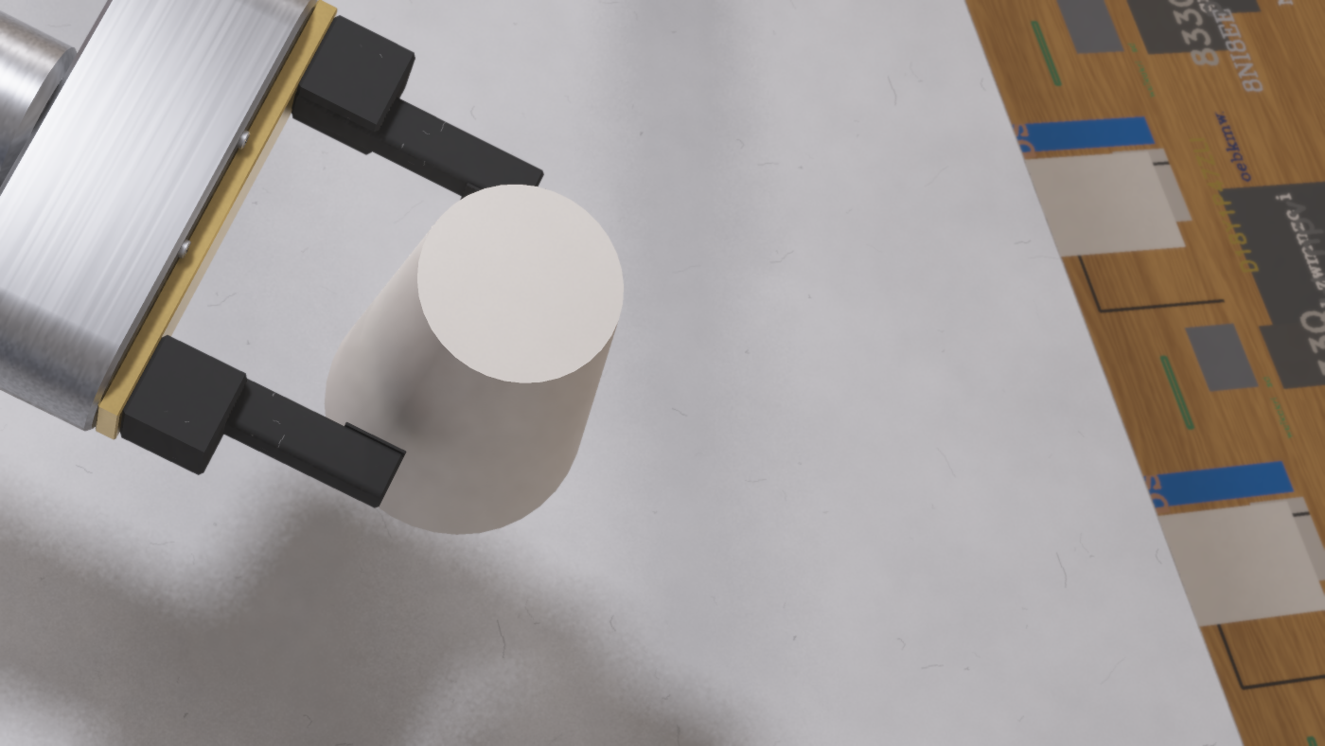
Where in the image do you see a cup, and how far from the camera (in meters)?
(484, 358), 0.722 meters

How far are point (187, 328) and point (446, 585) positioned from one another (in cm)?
12.9

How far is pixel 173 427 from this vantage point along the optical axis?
0.746m

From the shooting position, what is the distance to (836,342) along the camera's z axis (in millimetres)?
1100

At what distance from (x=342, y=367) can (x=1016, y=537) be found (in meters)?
0.351

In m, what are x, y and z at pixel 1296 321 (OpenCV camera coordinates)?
(0.436, -0.035, 2.037)

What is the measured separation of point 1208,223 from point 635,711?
3.785 feet

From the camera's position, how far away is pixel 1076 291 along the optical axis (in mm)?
1998

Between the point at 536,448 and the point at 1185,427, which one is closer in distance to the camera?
the point at 536,448

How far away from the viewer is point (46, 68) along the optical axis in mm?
756

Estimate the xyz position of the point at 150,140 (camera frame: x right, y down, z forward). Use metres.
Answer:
(-0.131, -0.060, 0.759)

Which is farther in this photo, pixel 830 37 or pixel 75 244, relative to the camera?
pixel 830 37

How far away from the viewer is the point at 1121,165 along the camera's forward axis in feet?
6.785

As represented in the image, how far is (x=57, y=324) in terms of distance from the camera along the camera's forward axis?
2.428 ft

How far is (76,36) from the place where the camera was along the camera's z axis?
3.541 ft

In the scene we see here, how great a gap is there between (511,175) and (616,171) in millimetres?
325

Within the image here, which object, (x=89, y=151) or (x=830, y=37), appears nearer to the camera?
(x=89, y=151)

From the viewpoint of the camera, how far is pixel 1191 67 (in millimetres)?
2135
